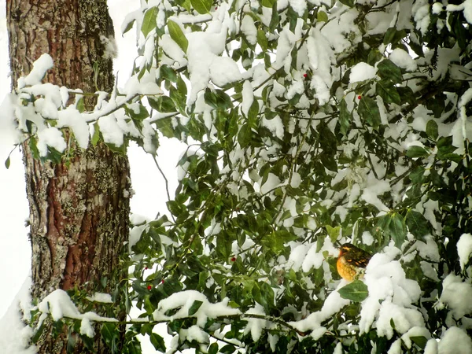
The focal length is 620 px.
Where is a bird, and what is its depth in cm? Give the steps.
Location: (352, 261)
Edges: (348, 281), (354, 245)
Size in the image = sqrt((354 - 348)^2 + (281 - 245)^2) = 36 px
True size: about 8.8 cm
Distance = focal length * true size / size in the image = 620 * 8.8 / 36 = 151.6 cm
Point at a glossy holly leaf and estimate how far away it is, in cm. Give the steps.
Location: (344, 117)
Edges: (343, 98), (345, 134)
Size in the image = sqrt((345 - 343)^2 + (134 - 98)^2) = 36 px
True size: about 8.2 cm
Distance = focal length * true size / size in the image = 620 * 8.2 / 36 = 141.2 cm
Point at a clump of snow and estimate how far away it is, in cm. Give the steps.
Location: (389, 297)
Edges: (385, 249), (392, 335)
Size in the image = sqrt((392 - 385)^2 + (335 - 249)^2) = 86 px
True size: about 16.9 cm
Distance = focal length * true size / size in the image = 620 * 16.9 / 86 = 121.8 cm
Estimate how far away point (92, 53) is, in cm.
167.7
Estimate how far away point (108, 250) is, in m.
1.688
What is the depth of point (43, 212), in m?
1.635
